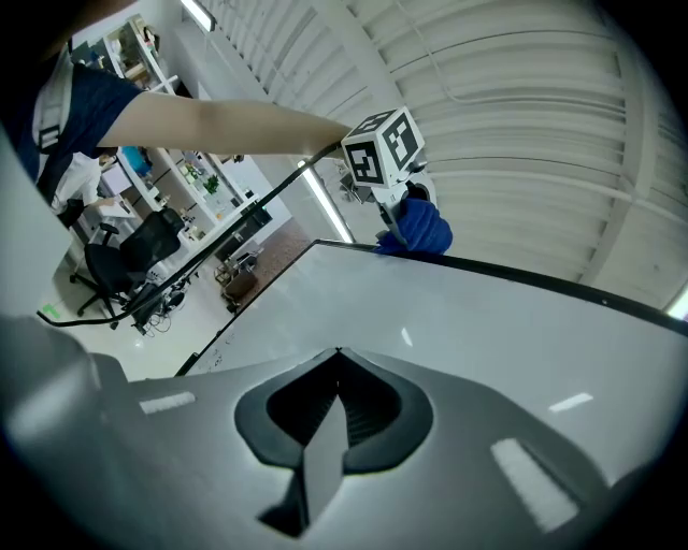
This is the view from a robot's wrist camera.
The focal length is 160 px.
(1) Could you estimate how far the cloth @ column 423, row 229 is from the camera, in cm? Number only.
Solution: 22.6
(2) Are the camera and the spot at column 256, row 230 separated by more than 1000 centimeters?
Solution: no
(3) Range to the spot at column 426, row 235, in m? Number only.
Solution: 0.232
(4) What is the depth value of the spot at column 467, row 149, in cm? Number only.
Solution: 75.5
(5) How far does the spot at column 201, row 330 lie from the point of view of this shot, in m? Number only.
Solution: 1.935
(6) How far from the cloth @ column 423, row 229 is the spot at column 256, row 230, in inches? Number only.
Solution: 237.3
